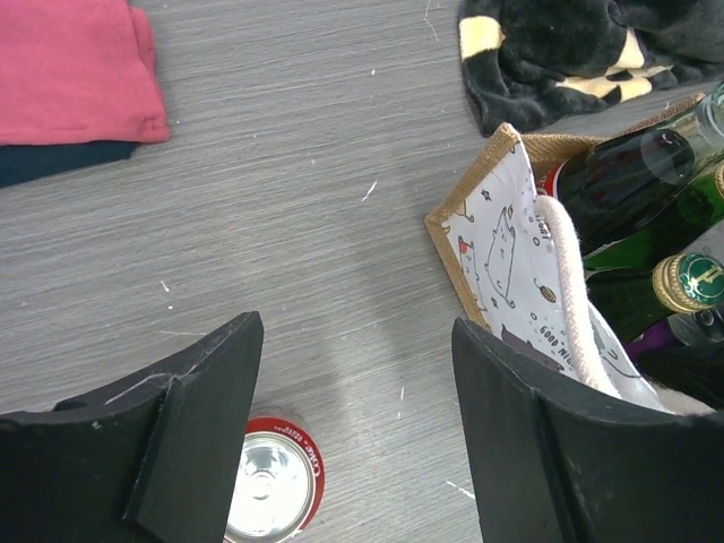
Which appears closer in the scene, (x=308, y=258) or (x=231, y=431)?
(x=231, y=431)

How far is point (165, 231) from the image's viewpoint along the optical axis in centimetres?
35.6

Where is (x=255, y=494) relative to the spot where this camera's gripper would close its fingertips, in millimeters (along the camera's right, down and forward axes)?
(-51, 93, 68)

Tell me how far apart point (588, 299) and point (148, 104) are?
0.350 metres

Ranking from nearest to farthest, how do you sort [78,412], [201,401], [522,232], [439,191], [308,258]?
[78,412] → [201,401] → [522,232] → [308,258] → [439,191]

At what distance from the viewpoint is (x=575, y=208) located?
24.3 centimetres

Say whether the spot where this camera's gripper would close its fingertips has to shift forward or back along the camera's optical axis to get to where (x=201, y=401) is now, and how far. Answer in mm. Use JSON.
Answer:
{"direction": "back", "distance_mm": 55}

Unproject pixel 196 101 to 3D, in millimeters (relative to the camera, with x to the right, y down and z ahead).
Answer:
(-146, -152, 387)

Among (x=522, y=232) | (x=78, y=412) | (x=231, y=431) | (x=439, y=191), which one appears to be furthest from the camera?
(x=439, y=191)

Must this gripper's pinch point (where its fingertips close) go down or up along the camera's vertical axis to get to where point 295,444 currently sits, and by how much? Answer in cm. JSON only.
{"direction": "down", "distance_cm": 7.1}

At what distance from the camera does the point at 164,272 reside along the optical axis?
1.144 ft

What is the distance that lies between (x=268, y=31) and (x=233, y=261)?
228 millimetres

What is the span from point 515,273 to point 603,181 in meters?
0.080

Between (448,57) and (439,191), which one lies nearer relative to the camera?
(439,191)

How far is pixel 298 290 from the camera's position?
0.361 metres

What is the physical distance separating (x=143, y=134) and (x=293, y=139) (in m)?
0.122

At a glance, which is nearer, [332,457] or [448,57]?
[332,457]

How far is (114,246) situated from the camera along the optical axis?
0.348m

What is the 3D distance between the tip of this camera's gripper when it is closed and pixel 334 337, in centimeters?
21.0

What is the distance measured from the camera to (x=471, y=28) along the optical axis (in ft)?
1.430

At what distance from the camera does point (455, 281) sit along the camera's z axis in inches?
14.89

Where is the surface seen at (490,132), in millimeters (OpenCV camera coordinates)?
(121, -133, 417)

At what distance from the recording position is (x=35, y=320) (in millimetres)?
326

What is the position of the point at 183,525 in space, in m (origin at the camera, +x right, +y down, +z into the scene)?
(-0.036, 0.050, 0.087)

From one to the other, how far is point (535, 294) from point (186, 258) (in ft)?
0.859

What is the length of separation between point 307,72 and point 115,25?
15.8cm

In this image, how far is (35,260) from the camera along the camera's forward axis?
1.102 feet
